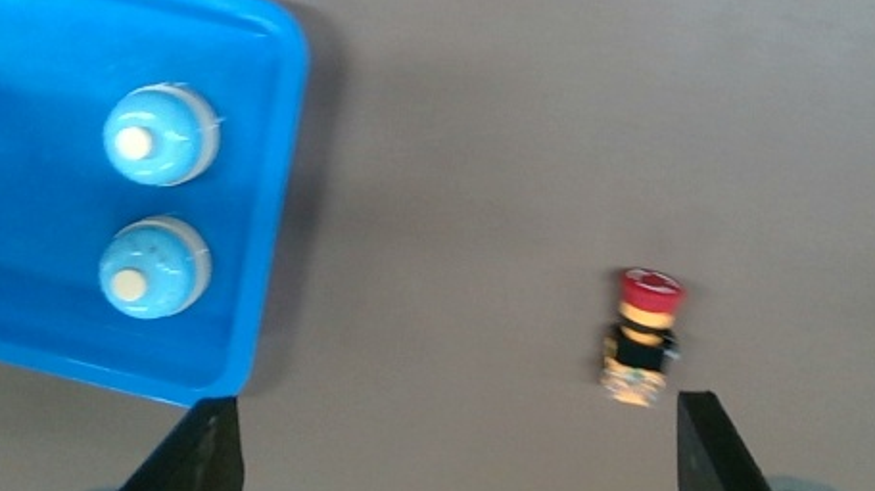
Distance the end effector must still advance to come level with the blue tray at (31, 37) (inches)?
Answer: Around 12.5in
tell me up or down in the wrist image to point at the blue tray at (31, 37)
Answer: Up
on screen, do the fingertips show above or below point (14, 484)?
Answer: Above
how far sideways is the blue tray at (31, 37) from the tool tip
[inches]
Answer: Left 11.3in
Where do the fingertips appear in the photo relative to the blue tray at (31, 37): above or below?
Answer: Below
